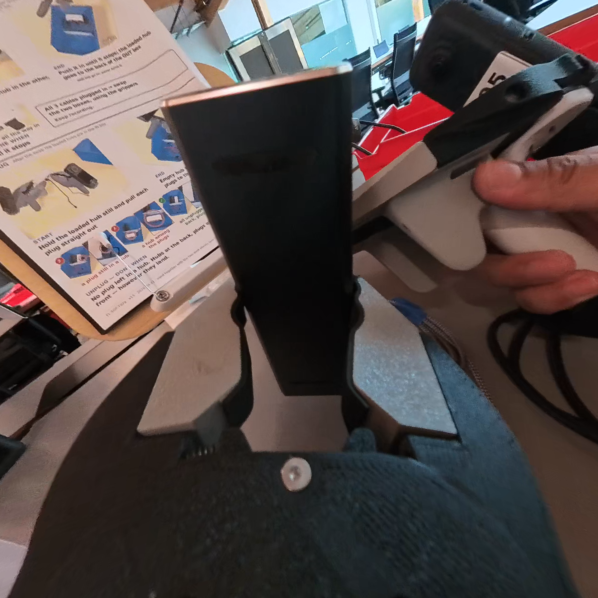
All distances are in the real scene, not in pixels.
What's the as-the-crow-flies distance from the spot at pixel (507, 321) to the spot at pixel (291, 47)? -> about 98.3 cm
How far away from the viewer does the spot at pixel (18, 173) sit? -> about 24.5 cm
Estimate the distance between the camera and the spot at pixel (507, 321). -> about 18.1 cm
Check whether the spot at pixel (190, 414) lies at a greater depth than the spot at pixel (584, 221). -> no
Next, the distance between the spot at pixel (584, 221) and the spot at pixel (190, 414). -> about 19.3 cm
So how far away from us is the spot at pixel (524, 122) in this picture? -> about 10.8 cm
Based on this photo, what's the distance between the spot at pixel (426, 216) and the spot at pixel (18, 173)? -> about 36.6 cm
